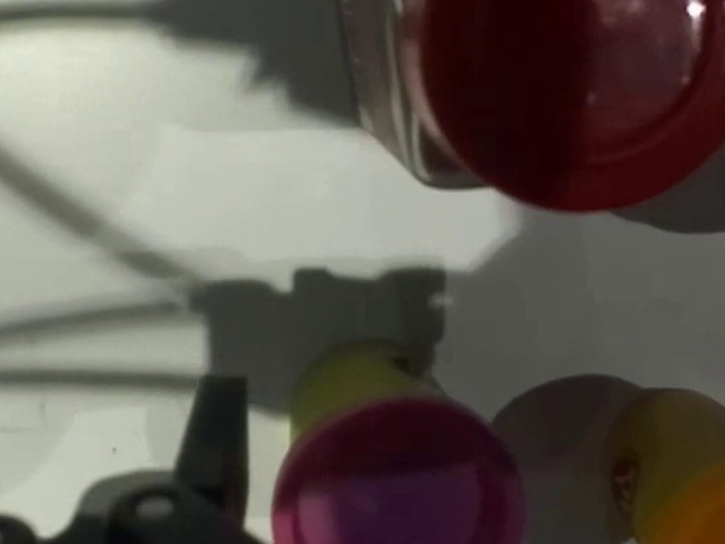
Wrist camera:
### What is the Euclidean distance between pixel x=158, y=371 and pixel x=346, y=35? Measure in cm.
9 cm

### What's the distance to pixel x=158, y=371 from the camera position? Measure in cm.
24 cm

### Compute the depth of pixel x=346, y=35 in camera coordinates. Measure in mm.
216 mm

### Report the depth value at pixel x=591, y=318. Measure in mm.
248 mm

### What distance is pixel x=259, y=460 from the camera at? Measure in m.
0.25 m

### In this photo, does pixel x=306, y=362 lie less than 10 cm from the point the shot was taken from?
no

